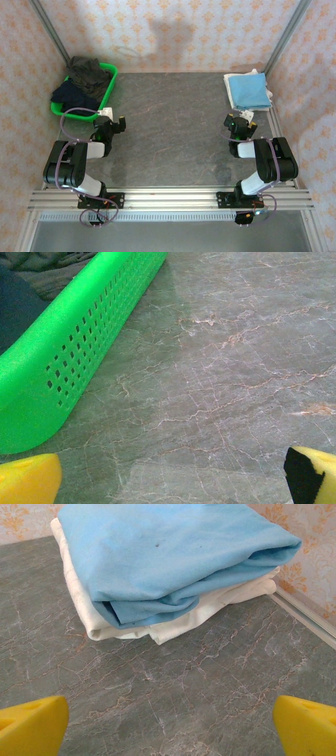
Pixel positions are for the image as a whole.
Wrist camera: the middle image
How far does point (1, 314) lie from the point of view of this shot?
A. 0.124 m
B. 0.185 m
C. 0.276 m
B
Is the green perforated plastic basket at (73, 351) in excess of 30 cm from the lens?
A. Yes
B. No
B
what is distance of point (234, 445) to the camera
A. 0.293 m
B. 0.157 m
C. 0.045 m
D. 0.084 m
B
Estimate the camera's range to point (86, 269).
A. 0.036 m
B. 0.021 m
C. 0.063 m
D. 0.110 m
D
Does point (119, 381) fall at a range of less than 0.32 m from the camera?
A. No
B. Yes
B
